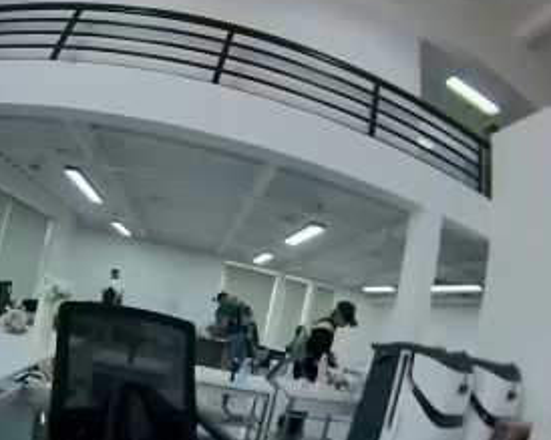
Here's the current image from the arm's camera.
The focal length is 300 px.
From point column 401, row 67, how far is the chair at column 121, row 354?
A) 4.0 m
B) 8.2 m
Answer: A)
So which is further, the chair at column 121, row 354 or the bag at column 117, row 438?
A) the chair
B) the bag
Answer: A)
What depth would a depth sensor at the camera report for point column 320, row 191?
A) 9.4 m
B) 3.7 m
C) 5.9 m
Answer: B)
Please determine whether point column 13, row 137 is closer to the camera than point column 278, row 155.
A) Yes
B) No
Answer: B)
